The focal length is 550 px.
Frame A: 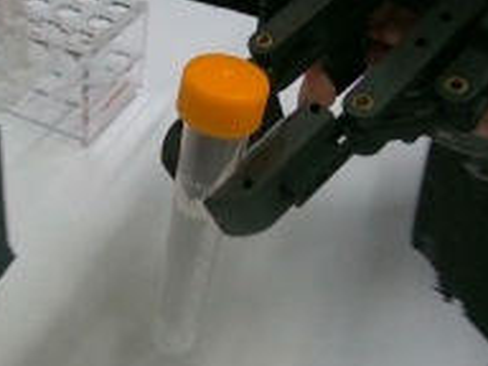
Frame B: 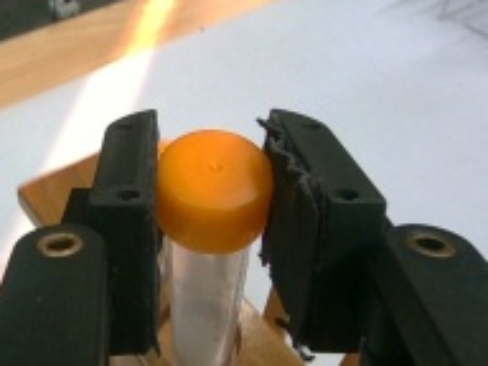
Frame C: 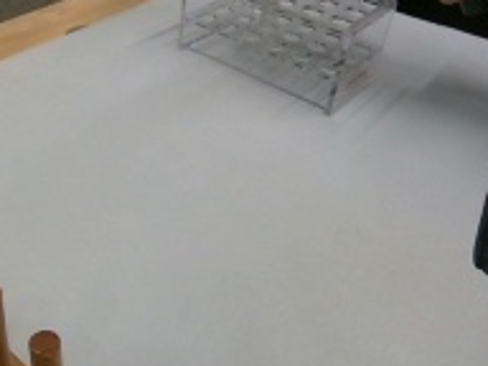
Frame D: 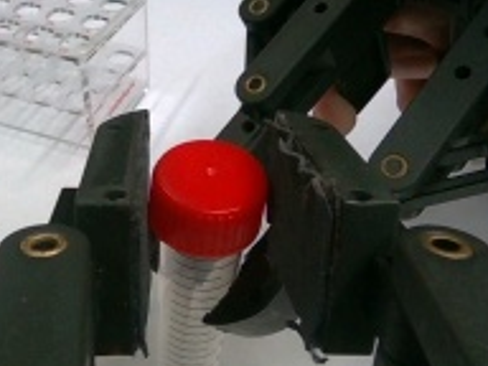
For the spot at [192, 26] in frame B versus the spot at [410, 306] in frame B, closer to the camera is the spot at [410, 306] in frame B.
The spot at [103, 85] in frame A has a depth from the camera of thirty-six centimetres.
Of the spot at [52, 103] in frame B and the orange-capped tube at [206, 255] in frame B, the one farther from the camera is the spot at [52, 103] in frame B.
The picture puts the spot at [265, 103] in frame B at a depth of thirty-five centimetres.
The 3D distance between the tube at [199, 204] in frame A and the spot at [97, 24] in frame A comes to twenty-four centimetres.
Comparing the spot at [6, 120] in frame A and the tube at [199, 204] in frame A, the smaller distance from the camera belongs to the tube at [199, 204] in frame A.
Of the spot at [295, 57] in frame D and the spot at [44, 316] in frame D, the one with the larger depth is the spot at [295, 57] in frame D.
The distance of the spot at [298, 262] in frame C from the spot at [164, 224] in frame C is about eight centimetres.
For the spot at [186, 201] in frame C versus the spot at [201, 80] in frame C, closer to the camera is the spot at [186, 201] in frame C.
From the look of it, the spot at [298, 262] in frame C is thirty-two centimetres from the camera.
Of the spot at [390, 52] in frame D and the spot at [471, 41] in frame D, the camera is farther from the spot at [390, 52] in frame D.
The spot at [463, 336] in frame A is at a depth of thirty-one centimetres.
